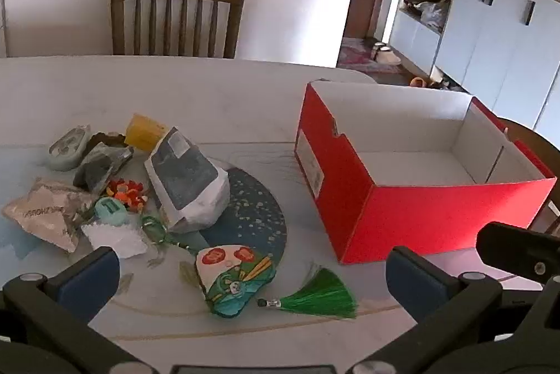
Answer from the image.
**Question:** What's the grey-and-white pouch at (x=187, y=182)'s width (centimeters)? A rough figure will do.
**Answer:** 8 cm.

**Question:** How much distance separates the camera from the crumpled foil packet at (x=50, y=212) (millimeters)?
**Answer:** 378 mm.

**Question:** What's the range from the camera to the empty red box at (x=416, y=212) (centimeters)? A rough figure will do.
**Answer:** 38 cm.

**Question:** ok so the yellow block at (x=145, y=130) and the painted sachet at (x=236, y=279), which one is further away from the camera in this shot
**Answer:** The yellow block.

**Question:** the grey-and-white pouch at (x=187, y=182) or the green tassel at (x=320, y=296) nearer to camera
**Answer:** The green tassel.

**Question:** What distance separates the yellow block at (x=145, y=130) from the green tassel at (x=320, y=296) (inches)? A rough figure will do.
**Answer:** 11 in.

